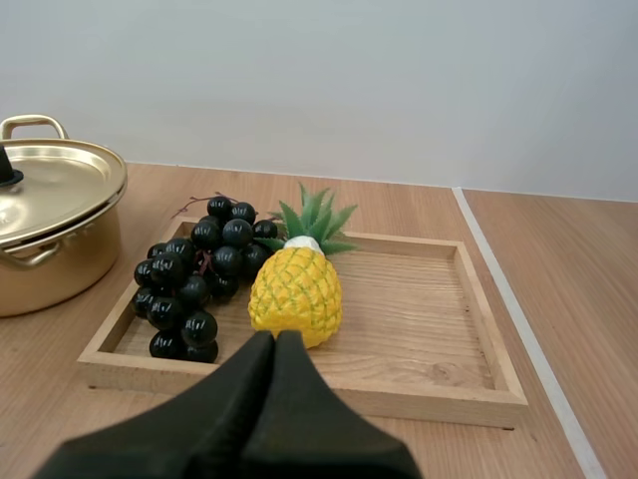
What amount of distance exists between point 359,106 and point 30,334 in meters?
0.365

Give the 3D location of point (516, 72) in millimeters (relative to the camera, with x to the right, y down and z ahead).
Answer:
(205, -179, 401)

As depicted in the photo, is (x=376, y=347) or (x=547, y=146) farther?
(x=547, y=146)

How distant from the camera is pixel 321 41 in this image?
0.393 meters

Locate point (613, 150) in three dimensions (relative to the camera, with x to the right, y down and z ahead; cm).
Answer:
(33.8, -10.8, 44.3)

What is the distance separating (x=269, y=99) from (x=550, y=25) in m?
0.293

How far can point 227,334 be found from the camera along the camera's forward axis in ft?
0.867

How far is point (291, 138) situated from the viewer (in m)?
0.456

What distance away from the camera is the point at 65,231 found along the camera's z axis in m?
0.250

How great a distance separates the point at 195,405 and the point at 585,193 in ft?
1.793

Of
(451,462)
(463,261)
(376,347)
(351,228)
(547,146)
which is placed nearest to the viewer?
(451,462)

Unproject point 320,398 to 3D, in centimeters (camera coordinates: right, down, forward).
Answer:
(0.0, 2.9, 7.3)

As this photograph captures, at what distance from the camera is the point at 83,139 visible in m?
0.471

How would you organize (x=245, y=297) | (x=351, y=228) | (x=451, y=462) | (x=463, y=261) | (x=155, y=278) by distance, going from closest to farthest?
(x=451, y=462) < (x=155, y=278) < (x=245, y=297) < (x=463, y=261) < (x=351, y=228)

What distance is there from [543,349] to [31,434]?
0.332m

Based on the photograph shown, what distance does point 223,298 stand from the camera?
0.278 meters

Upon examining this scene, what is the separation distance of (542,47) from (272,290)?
373 millimetres

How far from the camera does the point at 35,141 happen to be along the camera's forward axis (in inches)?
13.49

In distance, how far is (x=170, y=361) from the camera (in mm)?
226

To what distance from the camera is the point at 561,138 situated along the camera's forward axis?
0.438 metres

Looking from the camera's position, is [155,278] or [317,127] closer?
[155,278]

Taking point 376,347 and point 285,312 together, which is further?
point 376,347
